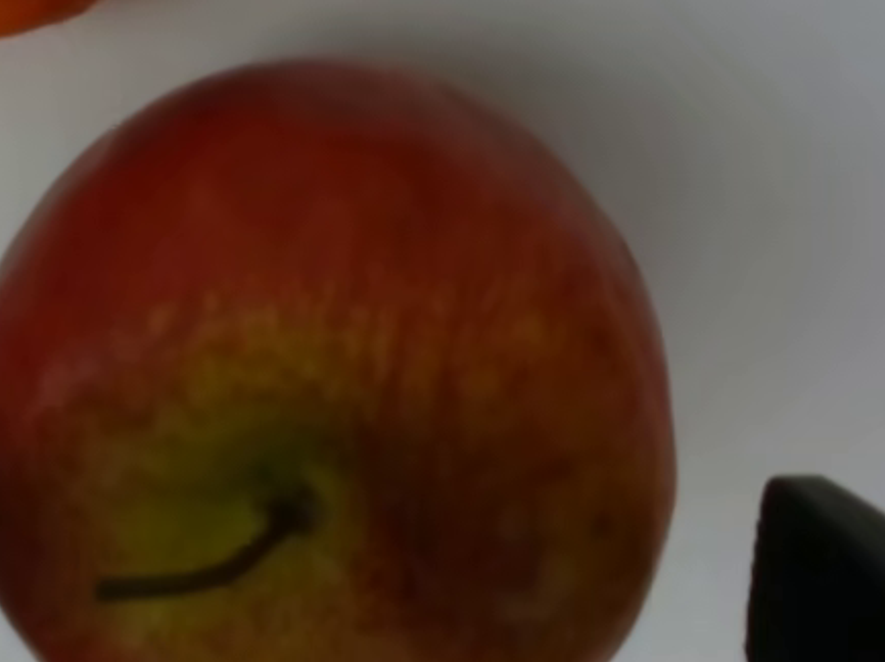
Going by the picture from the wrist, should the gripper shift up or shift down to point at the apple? up
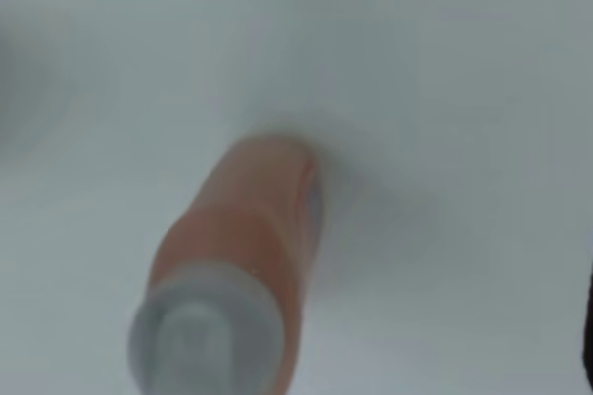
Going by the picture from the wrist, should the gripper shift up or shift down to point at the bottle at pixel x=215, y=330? down
